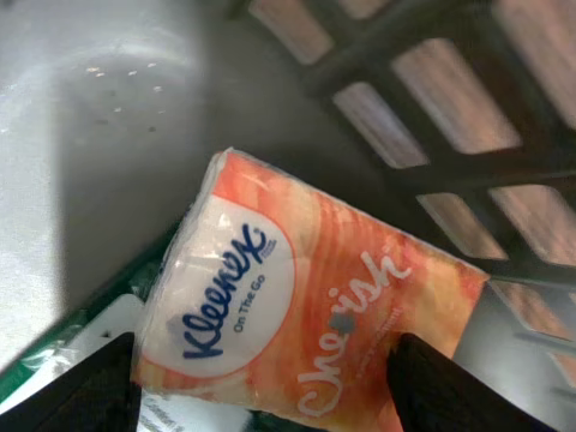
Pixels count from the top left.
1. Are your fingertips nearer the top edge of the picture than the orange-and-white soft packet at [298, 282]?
No.
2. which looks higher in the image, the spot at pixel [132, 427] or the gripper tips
The gripper tips.
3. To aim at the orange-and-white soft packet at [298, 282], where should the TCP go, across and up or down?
Right by 8 mm and up by 21 mm.
